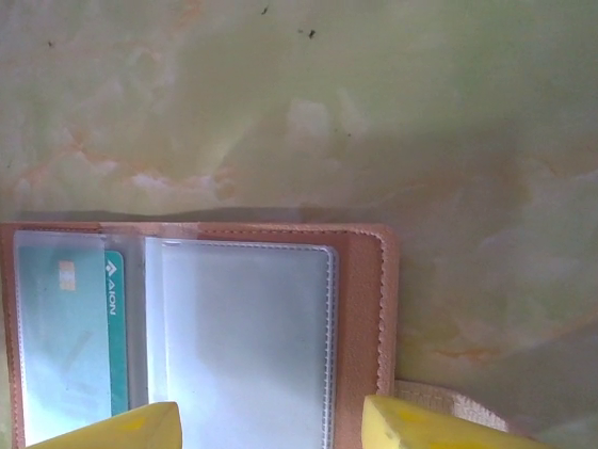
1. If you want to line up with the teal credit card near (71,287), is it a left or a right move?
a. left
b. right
a
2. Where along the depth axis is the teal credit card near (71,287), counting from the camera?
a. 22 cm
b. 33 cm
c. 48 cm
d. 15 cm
d
